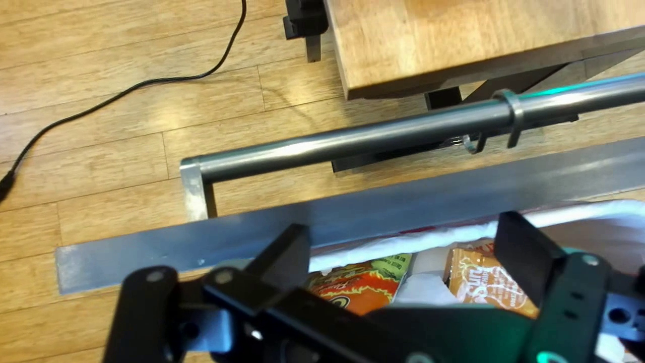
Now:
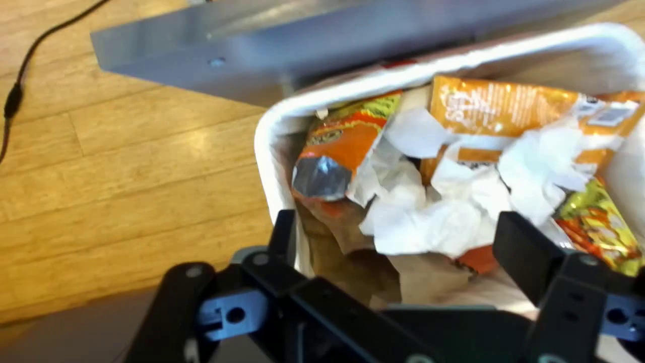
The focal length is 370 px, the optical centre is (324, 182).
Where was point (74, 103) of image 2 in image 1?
[64, 194]
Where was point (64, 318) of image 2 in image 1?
out of view
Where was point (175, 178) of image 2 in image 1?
hidden
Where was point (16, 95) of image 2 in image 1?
[7, 183]
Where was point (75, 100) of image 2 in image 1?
[66, 191]
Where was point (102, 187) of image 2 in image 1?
hidden
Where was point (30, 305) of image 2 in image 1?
out of view
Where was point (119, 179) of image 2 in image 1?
hidden
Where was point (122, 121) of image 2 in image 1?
[110, 215]
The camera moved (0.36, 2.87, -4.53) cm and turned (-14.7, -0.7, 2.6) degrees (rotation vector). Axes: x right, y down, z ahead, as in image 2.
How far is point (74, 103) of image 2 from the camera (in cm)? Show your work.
Same point in image 1: (64, 194)
Lens distortion: small
With the camera's turn undone = (64, 194) rotated by (14.7, 0.7, -2.6) degrees = (64, 110)
Shift in x = 64 - 74 = -10 px
Pixels from centre = 64 - 324 = -260 px
Depth = (focal length * move right - pixels from centre * move ahead) / shift = (370 * 0.36 - (-260) * (-4.53)) / (-10) = (133.2 - 1177.8) / (-10) = -1044.6 / (-10) = 104.5 cm
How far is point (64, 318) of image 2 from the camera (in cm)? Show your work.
Same point in image 1: out of view, so can't triangulate
Depth by eye ≈ 97.6 cm
